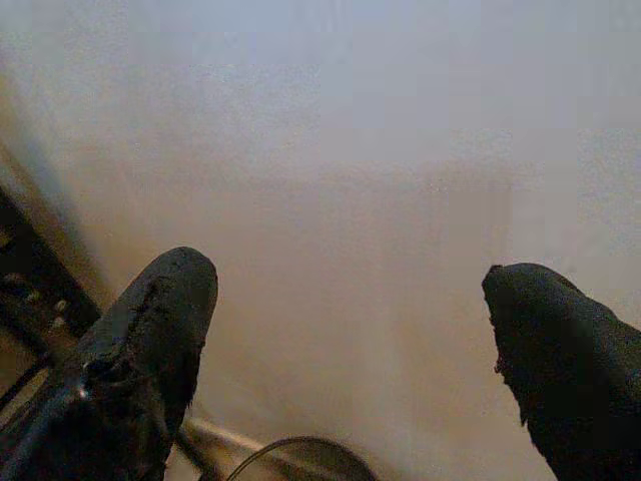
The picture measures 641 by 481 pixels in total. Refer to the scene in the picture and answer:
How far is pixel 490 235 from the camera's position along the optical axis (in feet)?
0.795

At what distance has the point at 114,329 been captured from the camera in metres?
0.066

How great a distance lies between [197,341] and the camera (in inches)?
3.11

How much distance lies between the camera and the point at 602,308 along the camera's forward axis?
0.077 m

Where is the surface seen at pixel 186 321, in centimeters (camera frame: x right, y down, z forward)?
(-2.5, 1.6, 7.7)

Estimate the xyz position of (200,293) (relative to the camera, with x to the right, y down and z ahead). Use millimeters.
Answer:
(-26, 12, 87)

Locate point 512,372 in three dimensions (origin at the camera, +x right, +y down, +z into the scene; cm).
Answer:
(4.3, 3.1, 9.1)

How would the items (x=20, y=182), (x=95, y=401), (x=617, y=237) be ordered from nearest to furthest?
(x=95, y=401), (x=617, y=237), (x=20, y=182)

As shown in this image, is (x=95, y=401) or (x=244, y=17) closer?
(x=95, y=401)

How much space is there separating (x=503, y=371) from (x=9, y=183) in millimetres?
539

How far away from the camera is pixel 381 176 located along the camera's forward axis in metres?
0.248

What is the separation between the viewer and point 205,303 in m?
0.088

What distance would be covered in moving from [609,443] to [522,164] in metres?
0.169

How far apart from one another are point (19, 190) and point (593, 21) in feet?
1.766

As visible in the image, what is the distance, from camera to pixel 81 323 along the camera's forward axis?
0.501 meters

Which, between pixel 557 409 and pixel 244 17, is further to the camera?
pixel 244 17

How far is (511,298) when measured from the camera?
0.091m

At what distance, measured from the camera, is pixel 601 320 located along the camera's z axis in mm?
72

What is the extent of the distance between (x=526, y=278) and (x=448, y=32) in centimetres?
13.4

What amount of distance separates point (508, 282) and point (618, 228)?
15.7 cm

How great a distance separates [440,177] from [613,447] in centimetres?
18.3

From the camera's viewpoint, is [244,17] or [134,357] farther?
[244,17]

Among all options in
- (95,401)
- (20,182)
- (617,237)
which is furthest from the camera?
(20,182)
